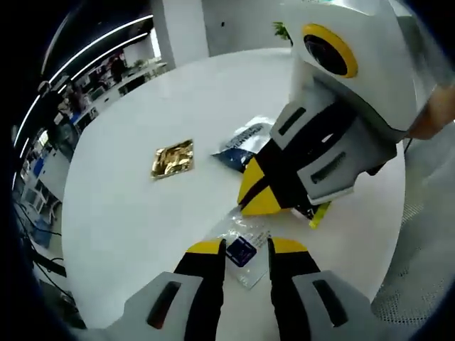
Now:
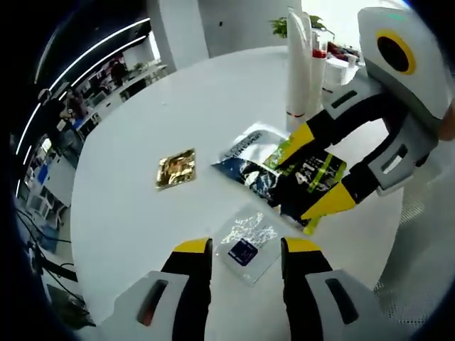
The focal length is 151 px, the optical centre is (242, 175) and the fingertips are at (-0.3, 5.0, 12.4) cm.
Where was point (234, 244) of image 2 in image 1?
[231, 242]
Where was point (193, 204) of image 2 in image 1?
[190, 196]
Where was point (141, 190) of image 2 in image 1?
[135, 180]
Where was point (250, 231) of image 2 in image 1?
[249, 229]
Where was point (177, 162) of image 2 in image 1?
[175, 152]
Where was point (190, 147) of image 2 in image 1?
[189, 138]
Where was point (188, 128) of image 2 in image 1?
[187, 119]
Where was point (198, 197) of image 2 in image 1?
[196, 188]
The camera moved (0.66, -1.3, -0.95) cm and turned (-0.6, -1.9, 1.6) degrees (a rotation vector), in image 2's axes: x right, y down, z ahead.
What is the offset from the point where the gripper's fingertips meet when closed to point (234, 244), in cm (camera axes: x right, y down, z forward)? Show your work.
Same point in image 1: (231, 242)
Lens distortion: small
With the camera's turn undone = (231, 242) rotated by (0.6, 1.9, -1.6) degrees = (238, 240)
Disparity in x = 238 - 234 = 4 px, too small to triangulate
Depth by eye ≈ 14.1 cm
Right of the camera ≈ -0.8 cm
Down from the camera ≈ 6.9 cm
Offset = (right, down, depth) - fingertips = (-0.8, 6.9, 14.1) - (-0.3, 5.0, 12.4) = (-0.5, 1.9, 1.7) cm
If I closed now, would that point be between the fingertips? no
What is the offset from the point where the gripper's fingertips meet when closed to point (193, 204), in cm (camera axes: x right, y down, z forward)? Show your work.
Same point in image 1: (190, 196)
Lens distortion: small
With the camera's turn undone = (190, 196) rotated by (0.6, 1.9, -1.6) degrees = (196, 196)
Disparity in y = 196 - 204 = -8 px, too small to triangulate
Depth by eye ≈ 17.4 cm
Right of the camera ≈ -5.9 cm
Down from the camera ≈ 3.6 cm
Offset = (right, down, depth) - fingertips = (-5.9, 3.6, 17.4) - (-0.3, 5.0, 12.4) = (-5.6, -1.4, 5.0) cm
If I closed now, would that point be between the fingertips? no
